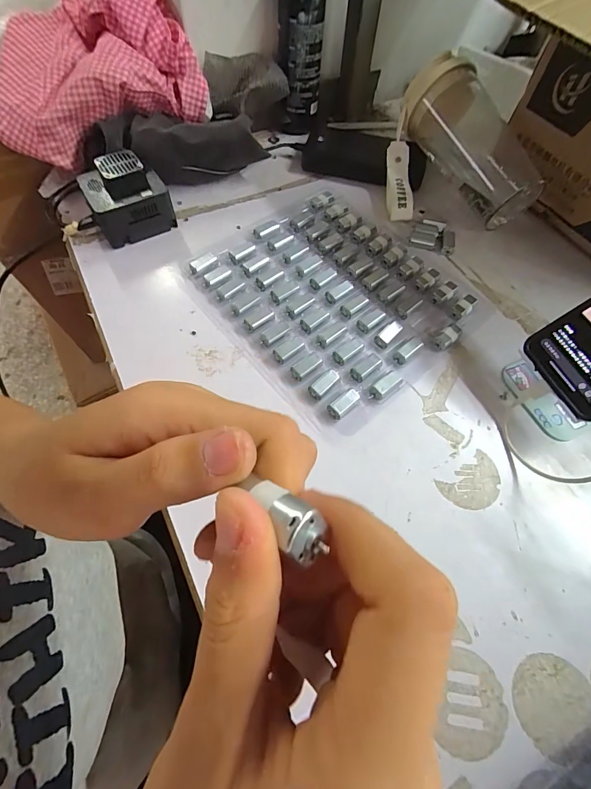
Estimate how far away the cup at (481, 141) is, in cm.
42.9
